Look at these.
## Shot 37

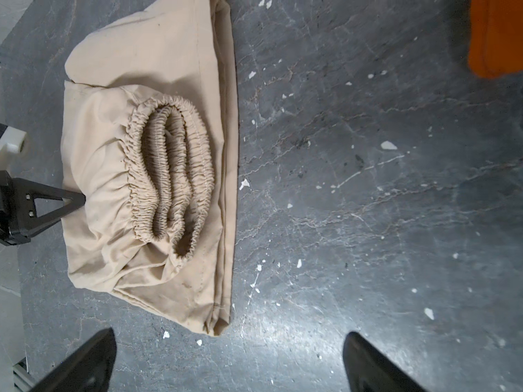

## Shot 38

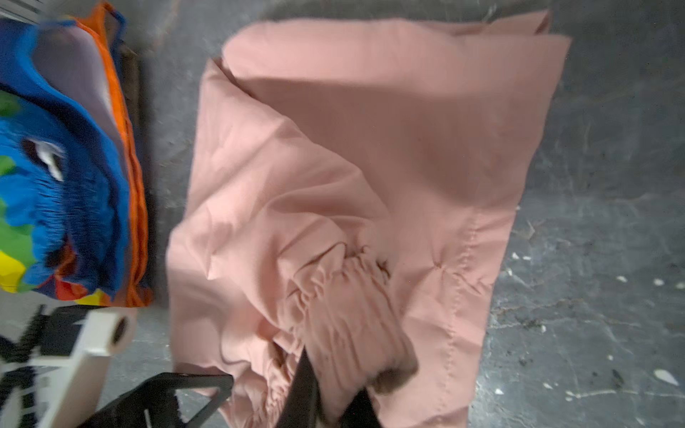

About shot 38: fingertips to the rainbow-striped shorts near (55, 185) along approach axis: 168mm
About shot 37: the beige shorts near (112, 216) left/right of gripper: left
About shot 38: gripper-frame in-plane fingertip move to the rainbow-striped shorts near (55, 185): left 271mm and up 2mm
